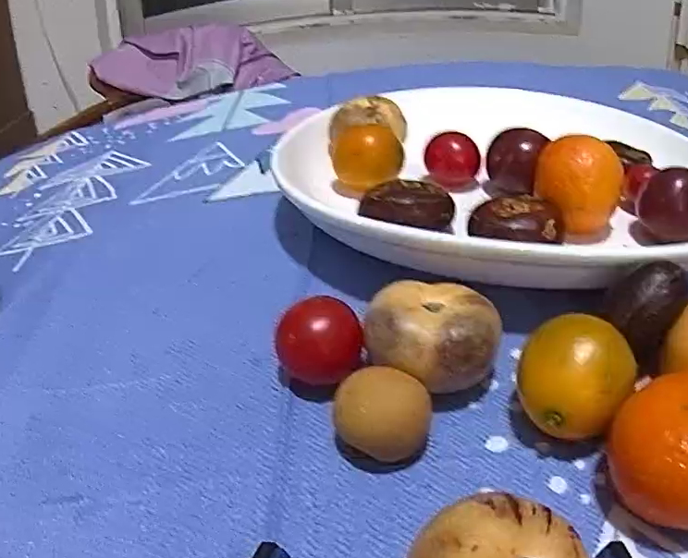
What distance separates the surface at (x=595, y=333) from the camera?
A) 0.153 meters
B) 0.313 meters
A) 0.153 meters
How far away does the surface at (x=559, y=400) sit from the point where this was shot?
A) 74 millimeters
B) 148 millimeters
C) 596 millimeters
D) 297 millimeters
B) 148 millimeters
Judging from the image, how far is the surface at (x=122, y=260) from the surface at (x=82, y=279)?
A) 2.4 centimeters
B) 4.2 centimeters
A) 2.4 centimeters
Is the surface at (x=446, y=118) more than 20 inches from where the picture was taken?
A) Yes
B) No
B) No
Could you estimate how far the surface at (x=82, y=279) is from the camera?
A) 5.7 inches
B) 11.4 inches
B) 11.4 inches
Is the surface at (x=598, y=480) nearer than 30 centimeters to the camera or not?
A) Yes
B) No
A) Yes
